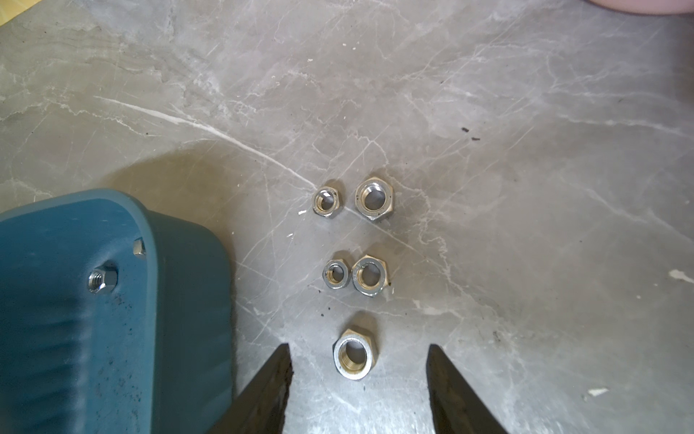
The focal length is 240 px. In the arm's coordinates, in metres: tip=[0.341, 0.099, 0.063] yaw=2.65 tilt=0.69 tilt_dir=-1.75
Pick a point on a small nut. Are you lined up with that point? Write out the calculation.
Small nut: at (369, 290)
Going straight down, the gripper lands at: (378, 324)
Offset right in the picture ≈ -0.004 m
Offset up in the picture ≈ 0.020 m
Picture right, in the arm's axes = (cos(yaw), sin(yaw)) = (cos(2.65), sin(2.65)) = (-0.882, 0.472)
Picture up, in the arm's axes = (-sin(yaw), cos(yaw)) = (-0.472, -0.882)
Move = offset right × picture right + offset up × picture up = -0.004 × (-0.882, 0.472) + 0.020 × (-0.472, -0.882) = (-0.006, -0.020) m
Goal = tip + move = (0.341, 0.099) + (-0.006, -0.020) = (0.335, 0.079) m
Length of the move = √((-0.006)² + (-0.020)²) = 0.021 m
Lined up (within 0.02 m)? 0.021 ≥ 0.02, so no
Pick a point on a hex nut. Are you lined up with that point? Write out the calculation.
Hex nut: at (102, 281)
Going straight down, the gripper lands at: (378, 324)
Offset right in the picture ≈ -0.221 m
Offset up in the picture ≈ 0.020 m
Picture right, in the arm's axes = (cos(yaw), sin(yaw)) = (cos(2.65), sin(2.65)) = (-0.882, 0.472)
Picture up, in the arm's axes = (-sin(yaw), cos(yaw)) = (-0.472, -0.882)
Move = offset right × picture right + offset up × picture up = -0.221 × (-0.882, 0.472) + 0.020 × (-0.472, -0.882) = (0.185, -0.122) m
Goal = tip + move = (0.341, 0.099) + (0.185, -0.122) = (0.526, -0.023) m
Length of the move = √(0.185² + (-0.122)²) = 0.222 m
Lined up (within 0.02 m)? 0.222 ≥ 0.02, so no
